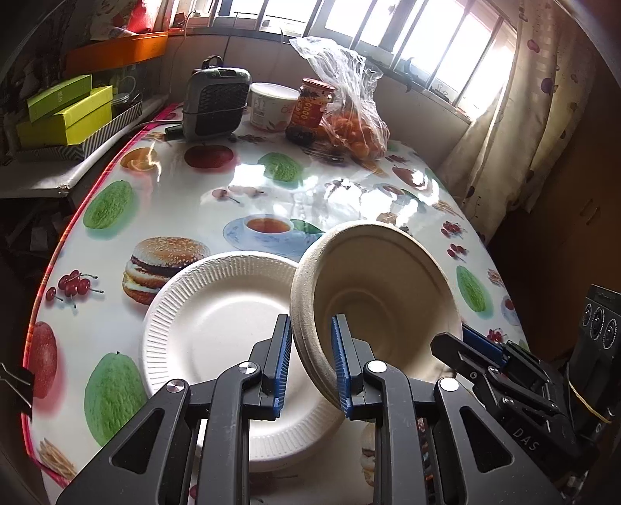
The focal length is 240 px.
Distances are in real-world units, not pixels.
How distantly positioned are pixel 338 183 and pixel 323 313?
0.287m

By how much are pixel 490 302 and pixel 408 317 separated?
0.946ft

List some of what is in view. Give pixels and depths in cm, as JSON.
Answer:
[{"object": "plastic bag", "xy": [349, 113], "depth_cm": 43.6}, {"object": "paper plate", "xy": [217, 330], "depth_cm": 17.7}, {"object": "bowl", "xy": [382, 295], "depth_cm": 18.4}]

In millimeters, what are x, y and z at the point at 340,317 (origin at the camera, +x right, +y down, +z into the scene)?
(15, 28, 116)

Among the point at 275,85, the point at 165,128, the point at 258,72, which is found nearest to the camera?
the point at 165,128

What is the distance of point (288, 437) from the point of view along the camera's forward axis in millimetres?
135

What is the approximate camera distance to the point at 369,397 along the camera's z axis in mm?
69

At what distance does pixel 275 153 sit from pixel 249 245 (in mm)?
223

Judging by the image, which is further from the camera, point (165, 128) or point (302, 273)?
point (165, 128)

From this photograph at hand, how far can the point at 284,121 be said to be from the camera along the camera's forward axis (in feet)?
1.441

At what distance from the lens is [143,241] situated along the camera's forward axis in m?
0.215

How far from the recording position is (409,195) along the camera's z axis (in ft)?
1.502

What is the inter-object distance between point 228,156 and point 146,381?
342mm

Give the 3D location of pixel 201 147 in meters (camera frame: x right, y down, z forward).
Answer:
(-0.185, -0.195, 0.346)

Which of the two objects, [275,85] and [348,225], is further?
[275,85]

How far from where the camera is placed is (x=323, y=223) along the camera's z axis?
1.028ft

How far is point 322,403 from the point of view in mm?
157

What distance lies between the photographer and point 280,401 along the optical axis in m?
0.072
